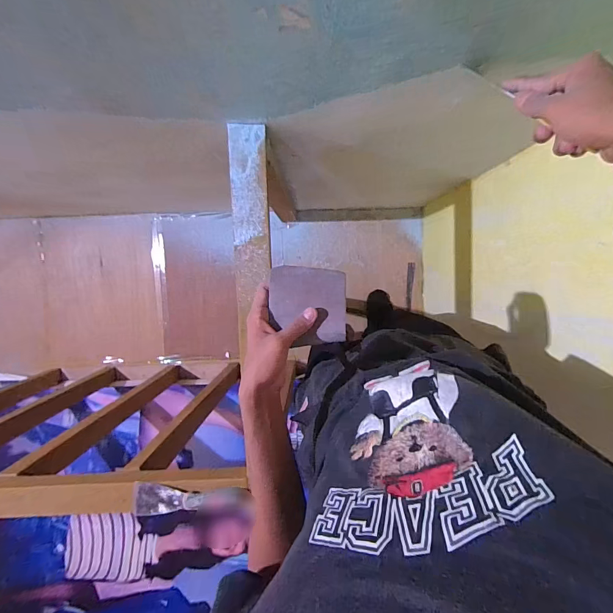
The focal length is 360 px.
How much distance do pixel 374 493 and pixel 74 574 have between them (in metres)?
2.25

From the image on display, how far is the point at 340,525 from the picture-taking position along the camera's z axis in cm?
26.8

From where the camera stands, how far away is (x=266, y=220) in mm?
610

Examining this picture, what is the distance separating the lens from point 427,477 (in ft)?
0.92

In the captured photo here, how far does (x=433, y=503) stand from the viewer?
0.820 ft

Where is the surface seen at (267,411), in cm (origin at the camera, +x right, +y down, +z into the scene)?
(-4.8, 12.8, 43.7)

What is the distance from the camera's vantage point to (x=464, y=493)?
248 millimetres

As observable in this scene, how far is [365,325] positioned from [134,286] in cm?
102.2

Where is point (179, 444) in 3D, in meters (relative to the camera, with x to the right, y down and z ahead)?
(-0.322, 0.349, 0.900)

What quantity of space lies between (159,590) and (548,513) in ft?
7.28

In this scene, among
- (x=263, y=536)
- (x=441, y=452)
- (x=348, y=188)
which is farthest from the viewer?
(x=348, y=188)

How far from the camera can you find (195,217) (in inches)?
59.56

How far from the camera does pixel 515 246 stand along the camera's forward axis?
31.33 inches

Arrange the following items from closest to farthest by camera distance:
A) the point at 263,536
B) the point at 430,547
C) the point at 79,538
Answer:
the point at 430,547, the point at 263,536, the point at 79,538

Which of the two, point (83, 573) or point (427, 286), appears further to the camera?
point (83, 573)

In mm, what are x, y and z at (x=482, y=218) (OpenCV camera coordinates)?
(461, -230, 934)

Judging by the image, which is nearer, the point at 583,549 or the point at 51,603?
the point at 583,549

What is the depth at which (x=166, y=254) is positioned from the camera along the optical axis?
5.025 ft

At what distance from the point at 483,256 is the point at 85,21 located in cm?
92.2

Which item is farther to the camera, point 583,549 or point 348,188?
point 348,188

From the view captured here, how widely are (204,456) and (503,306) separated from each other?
1.42m

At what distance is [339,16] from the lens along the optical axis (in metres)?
0.35

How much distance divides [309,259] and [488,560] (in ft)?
4.47
